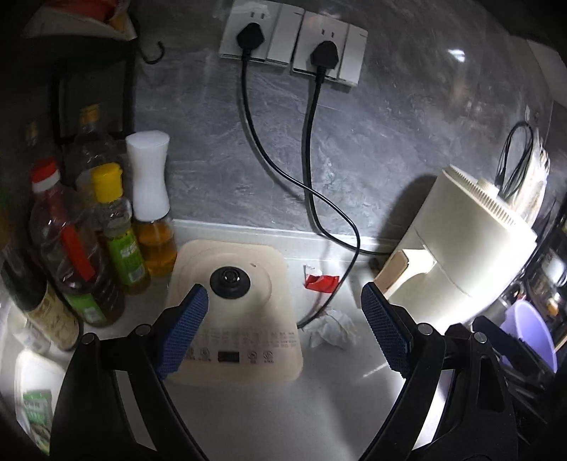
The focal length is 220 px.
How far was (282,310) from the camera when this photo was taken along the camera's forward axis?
0.276 meters

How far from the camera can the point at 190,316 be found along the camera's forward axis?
9.1cm

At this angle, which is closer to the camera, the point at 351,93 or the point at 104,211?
the point at 104,211

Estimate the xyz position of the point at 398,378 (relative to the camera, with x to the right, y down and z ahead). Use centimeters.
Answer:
(17.1, 22.3, 23.1)

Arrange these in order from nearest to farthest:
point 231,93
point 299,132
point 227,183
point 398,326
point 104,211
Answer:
point 398,326
point 104,211
point 231,93
point 299,132
point 227,183

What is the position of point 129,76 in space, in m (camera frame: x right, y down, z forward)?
(-0.191, -0.188, 0.170)

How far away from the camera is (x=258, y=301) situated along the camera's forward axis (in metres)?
0.278

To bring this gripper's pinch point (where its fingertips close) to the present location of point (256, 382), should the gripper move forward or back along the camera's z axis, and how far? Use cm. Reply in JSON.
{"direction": "forward", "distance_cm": 5.9}

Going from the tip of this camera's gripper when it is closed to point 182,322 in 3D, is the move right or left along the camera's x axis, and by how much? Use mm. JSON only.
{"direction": "left", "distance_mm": 44}

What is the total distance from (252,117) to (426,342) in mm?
282

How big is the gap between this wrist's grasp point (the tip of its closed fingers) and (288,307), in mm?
167

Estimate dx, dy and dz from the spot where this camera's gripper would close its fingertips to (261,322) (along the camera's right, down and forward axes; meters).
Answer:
(-0.026, 0.083, 0.123)

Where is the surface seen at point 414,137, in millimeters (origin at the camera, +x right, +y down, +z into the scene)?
(217, -149, 289)

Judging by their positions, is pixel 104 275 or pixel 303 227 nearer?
pixel 104 275

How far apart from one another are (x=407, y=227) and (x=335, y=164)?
0.234 meters

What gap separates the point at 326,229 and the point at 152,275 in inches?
11.89

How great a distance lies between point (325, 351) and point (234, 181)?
0.272 meters

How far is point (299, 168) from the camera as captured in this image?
30.7 cm

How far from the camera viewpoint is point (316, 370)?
0.772 feet

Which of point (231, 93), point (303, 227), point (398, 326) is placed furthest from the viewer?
point (303, 227)

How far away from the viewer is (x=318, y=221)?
0.355 meters

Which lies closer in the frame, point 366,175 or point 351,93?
point 351,93

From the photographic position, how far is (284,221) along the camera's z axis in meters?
0.362

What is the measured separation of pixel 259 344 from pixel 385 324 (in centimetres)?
18.8

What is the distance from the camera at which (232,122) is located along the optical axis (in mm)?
253

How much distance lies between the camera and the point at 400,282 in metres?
0.272

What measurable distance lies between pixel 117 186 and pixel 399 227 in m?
0.478
